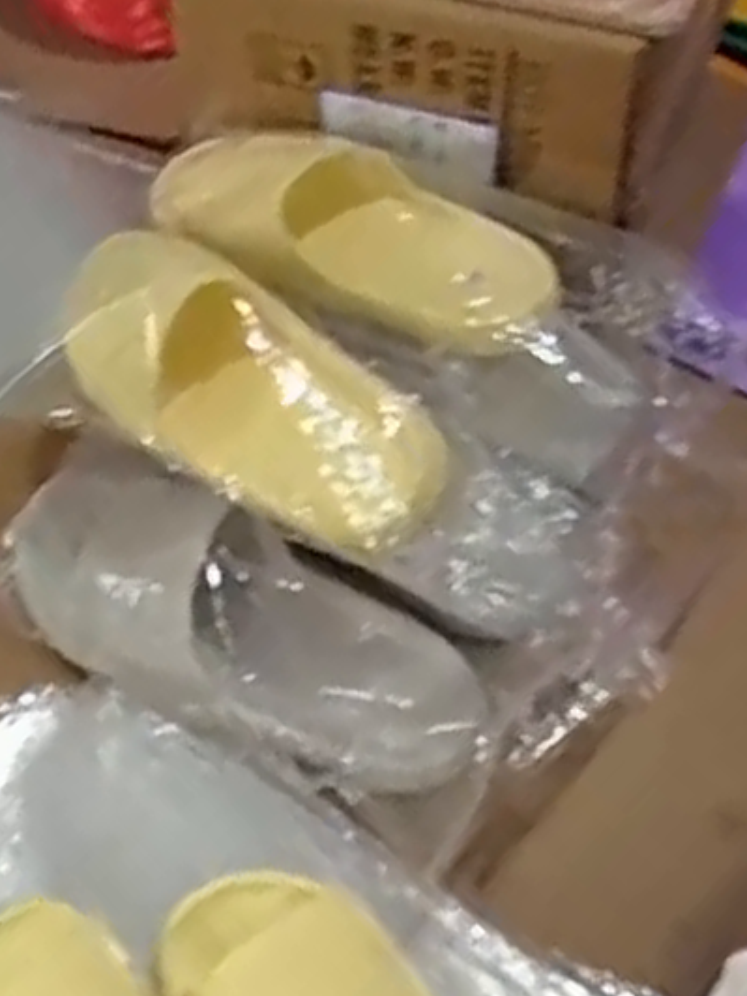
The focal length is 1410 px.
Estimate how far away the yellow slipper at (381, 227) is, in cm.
81.5
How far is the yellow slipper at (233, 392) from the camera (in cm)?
74.2
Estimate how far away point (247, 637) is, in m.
0.743
